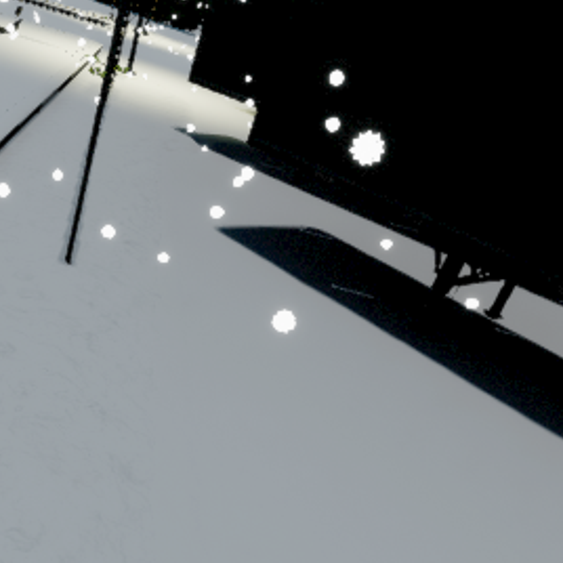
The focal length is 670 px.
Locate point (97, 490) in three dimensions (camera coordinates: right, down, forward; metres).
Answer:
(-1.14, 1.29, 3.92)

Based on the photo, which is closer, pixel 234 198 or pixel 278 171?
pixel 234 198

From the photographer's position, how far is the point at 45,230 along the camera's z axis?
7662 mm

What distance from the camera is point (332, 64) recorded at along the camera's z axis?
9.11 metres

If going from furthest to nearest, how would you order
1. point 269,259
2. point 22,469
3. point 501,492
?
point 269,259
point 501,492
point 22,469

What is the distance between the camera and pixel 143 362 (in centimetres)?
576

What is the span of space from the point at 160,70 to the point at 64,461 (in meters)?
27.7

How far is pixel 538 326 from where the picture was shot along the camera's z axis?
11358 mm

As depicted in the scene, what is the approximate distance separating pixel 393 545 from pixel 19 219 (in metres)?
5.54

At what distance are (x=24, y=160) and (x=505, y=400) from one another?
24.4 feet

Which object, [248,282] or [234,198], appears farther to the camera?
[234,198]

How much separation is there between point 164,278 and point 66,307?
1.95 metres

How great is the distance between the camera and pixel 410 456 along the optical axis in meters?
5.99

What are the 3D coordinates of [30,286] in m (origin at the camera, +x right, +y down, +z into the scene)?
(-2.41, 0.05, 6.17)

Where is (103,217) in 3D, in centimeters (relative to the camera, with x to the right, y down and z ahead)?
(-238, -83, 879)

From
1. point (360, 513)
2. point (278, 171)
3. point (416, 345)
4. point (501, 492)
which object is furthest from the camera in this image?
point (278, 171)

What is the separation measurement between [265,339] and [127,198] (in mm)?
3911

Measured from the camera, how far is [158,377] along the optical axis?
5677mm

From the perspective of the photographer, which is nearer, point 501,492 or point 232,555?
point 232,555

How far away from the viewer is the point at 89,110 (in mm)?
15435

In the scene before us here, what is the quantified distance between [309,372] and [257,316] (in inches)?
47.4

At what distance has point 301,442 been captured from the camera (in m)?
5.54

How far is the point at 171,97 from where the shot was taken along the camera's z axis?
71.2ft
